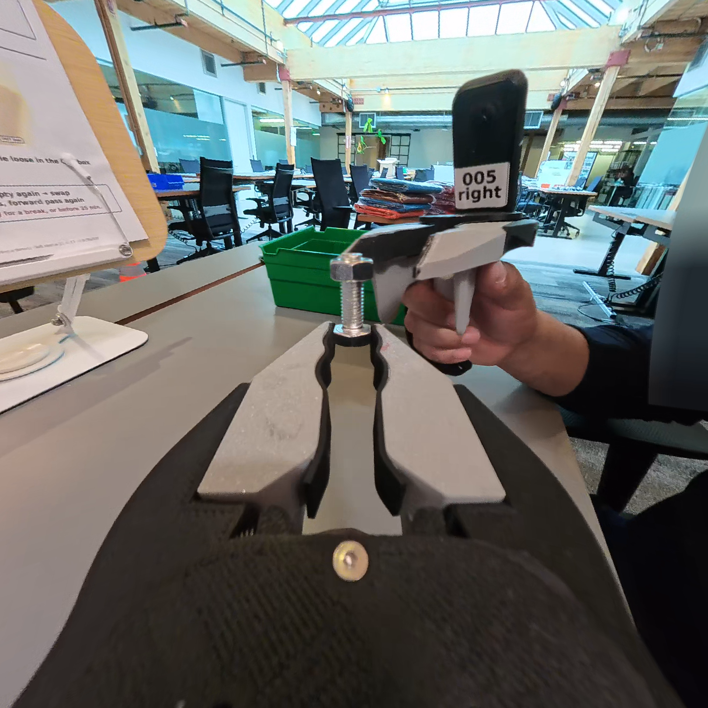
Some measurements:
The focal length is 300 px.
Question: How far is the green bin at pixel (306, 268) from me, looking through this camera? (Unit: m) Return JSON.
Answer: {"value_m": 0.455}

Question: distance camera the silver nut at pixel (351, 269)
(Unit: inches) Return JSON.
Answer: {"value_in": 4.4}

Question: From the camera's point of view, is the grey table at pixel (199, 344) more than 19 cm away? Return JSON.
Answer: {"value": true}

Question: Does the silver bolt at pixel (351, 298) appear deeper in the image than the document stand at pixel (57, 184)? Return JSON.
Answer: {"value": false}

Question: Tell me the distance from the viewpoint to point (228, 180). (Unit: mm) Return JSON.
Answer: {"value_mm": 2831}

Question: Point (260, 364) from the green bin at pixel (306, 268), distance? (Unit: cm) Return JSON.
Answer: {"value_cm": 17.5}

